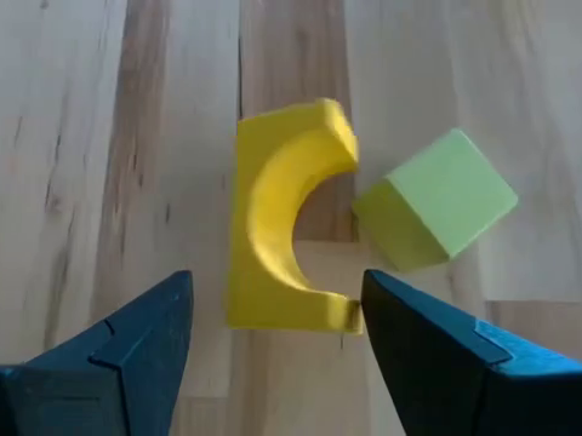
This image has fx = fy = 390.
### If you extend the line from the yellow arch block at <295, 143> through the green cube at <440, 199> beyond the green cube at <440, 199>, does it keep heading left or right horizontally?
Right.

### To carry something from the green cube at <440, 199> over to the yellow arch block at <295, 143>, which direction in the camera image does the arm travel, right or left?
Left.

